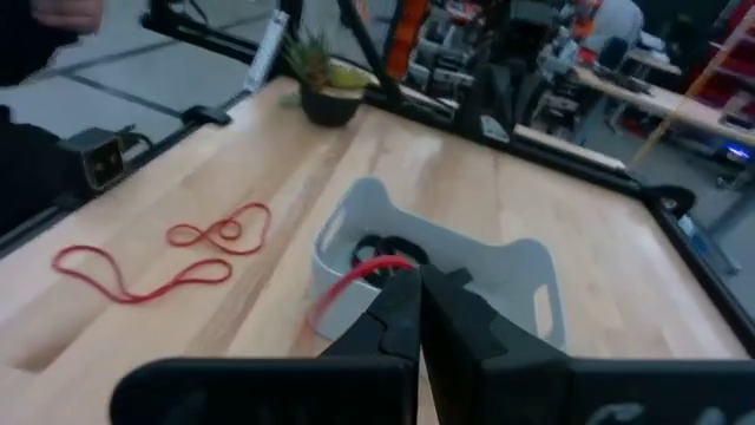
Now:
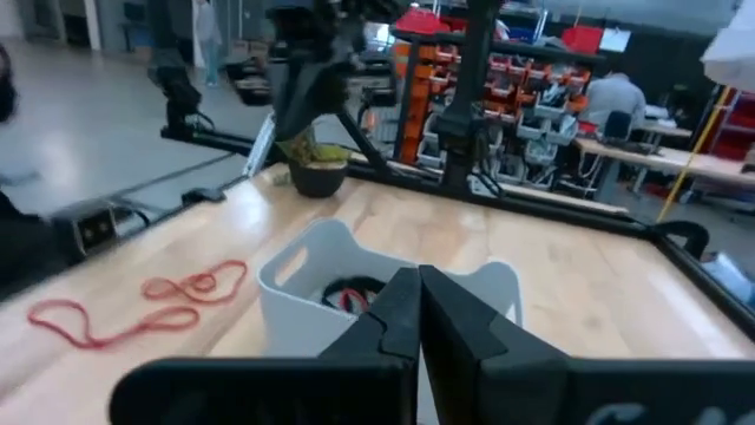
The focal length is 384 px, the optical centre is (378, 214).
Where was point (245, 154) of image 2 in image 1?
[245, 61]
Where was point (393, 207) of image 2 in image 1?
[406, 144]
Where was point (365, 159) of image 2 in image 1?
[376, 82]
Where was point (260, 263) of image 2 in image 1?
[282, 207]
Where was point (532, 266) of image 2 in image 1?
[540, 223]
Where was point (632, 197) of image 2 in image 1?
[609, 131]
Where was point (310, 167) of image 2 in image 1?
[325, 93]
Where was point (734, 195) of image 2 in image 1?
[700, 139]
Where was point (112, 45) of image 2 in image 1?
out of view
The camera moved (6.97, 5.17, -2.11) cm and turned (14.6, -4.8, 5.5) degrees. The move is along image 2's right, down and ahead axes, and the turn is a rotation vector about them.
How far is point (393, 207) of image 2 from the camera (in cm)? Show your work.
Match in image 1: (406, 144)
Lens distortion: small
With the camera's turn undone = (406, 144) rotated by (-14.6, 4.8, -5.5) degrees = (436, 238)
Disparity in x = 436 - 393 = 43 px
Pixels from centre = 436 - 378 = 58 px
Depth = (focal length × move right - pixels from centre × move ahead) / disparity = (384 × 6.97 - 58 × (-2.11)) / 43 = (2676.48 - (-122.38)) / 43 = 2798.86 / 43 = 65.1 cm
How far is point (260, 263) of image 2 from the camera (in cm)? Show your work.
Match in image 1: (282, 207)
Lens distortion: small
With the camera's turn undone = (282, 207) rotated by (-14.6, 4.8, -5.5) degrees = (318, 314)
Disparity in x = 318 - 260 = 58 px
Pixels from centre = 318 - 378 = -60 px
Depth = (focal length × move right - pixels from centre × move ahead) / disparity = (384 × 6.97 - (-60) × (-2.11)) / 58 = (2676.48 - 126.6) / 58 = 2549.88 / 58 = 44.0 cm
